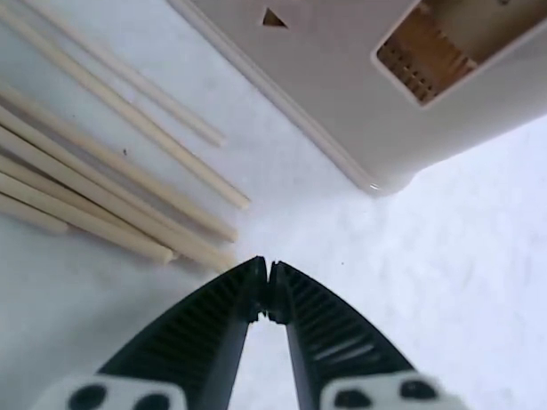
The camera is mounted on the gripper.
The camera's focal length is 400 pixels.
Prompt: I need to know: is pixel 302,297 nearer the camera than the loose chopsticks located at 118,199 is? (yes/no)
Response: Yes

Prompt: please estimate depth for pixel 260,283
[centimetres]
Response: Pixel 260,283 sits about 13.0 cm away.

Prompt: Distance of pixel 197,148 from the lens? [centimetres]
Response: I'd estimate 17.1 cm.

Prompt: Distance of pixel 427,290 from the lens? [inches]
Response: Estimated at 7.7 in.

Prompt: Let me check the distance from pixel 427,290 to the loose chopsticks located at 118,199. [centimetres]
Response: I get 14.8 cm.

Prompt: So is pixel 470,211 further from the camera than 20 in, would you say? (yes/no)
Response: No

